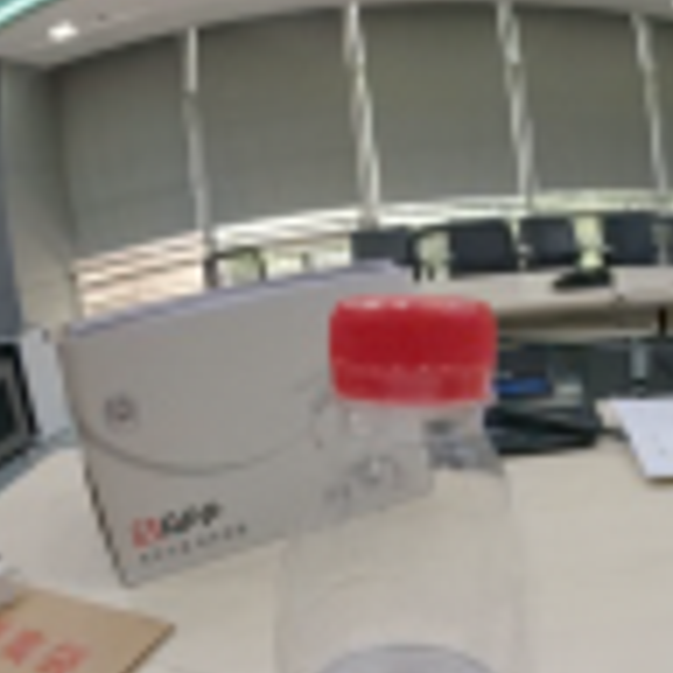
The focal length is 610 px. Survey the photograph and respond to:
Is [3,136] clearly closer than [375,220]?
Yes

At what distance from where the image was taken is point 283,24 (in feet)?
15.788

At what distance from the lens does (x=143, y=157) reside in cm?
494.9

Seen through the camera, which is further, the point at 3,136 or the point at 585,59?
the point at 585,59

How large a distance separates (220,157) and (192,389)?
4.875 m

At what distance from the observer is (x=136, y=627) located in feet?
1.320

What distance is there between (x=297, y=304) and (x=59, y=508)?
41.8 cm

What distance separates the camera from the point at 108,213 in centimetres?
501.6

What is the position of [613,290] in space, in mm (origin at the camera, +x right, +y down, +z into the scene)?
(844, -167, 1763)

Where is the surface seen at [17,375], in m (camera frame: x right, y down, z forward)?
(-2.202, 0.167, 3.806)

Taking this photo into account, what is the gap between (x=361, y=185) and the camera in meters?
5.087

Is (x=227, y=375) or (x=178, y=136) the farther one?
(x=178, y=136)

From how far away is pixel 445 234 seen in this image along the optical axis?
190.46 inches

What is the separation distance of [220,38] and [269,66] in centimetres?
53.2

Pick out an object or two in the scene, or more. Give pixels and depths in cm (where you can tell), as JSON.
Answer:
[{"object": "clear plastic bottle", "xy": [410, 620]}, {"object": "white cardboard box", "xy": [220, 431], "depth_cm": 49.0}, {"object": "red cap", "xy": [410, 354]}]

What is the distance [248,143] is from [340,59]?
3.451 feet

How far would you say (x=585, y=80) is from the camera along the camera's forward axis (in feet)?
16.224

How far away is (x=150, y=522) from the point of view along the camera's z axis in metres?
0.474
